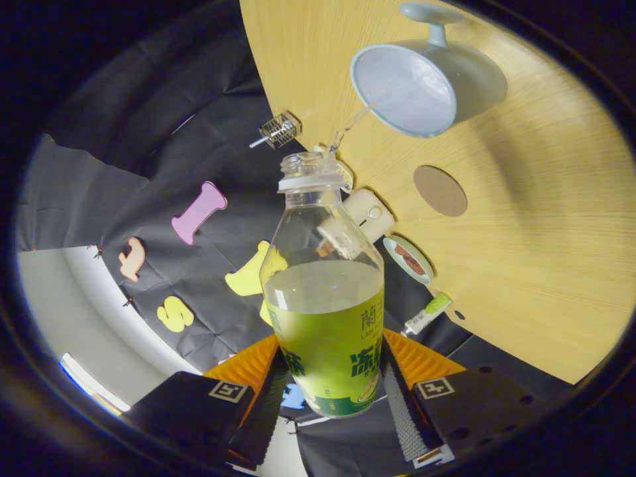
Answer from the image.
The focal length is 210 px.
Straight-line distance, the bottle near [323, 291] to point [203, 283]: 92.8 cm.
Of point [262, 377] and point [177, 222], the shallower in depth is point [262, 377].
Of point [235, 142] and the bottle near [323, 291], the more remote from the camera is point [235, 142].
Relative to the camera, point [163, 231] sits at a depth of 80.1 cm.
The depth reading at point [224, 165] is 74.9 cm.
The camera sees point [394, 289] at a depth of 76.2 cm.
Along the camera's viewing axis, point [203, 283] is 82.3 cm out.
